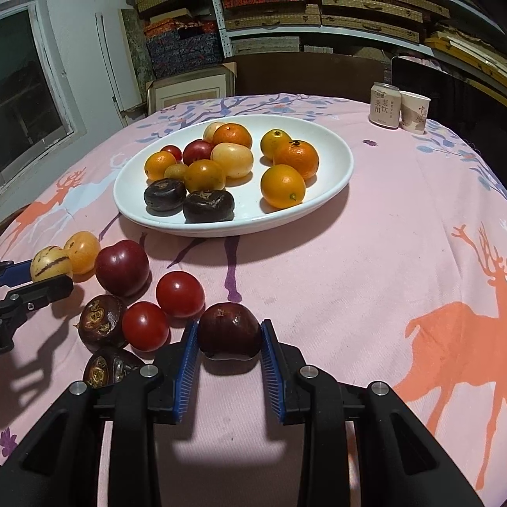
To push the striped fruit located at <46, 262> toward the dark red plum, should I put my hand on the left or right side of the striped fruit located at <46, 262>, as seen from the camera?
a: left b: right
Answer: a
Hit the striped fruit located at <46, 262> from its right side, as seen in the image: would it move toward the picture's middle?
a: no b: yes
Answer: a
